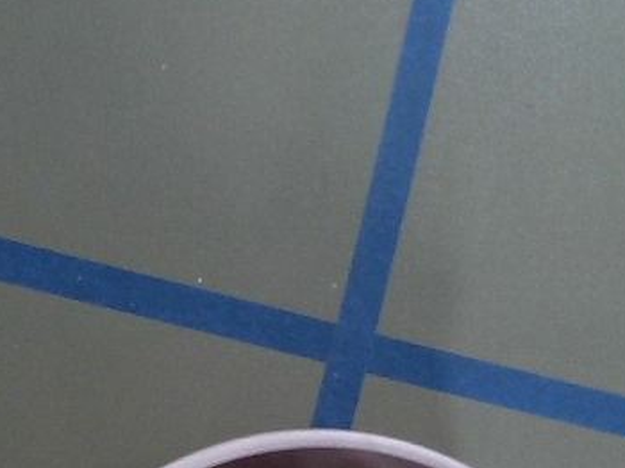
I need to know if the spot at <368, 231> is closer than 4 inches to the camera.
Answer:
nope
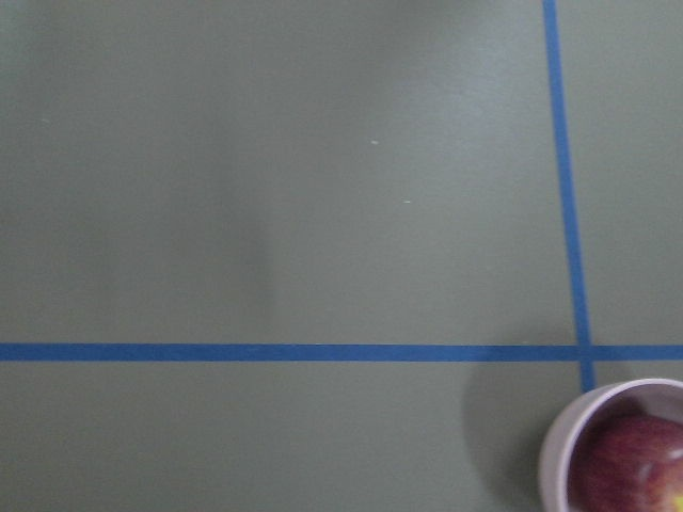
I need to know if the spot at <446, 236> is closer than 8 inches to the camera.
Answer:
nope
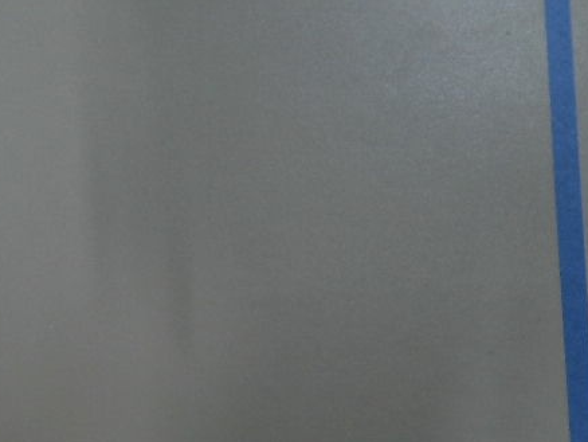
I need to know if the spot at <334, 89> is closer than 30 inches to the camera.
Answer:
yep
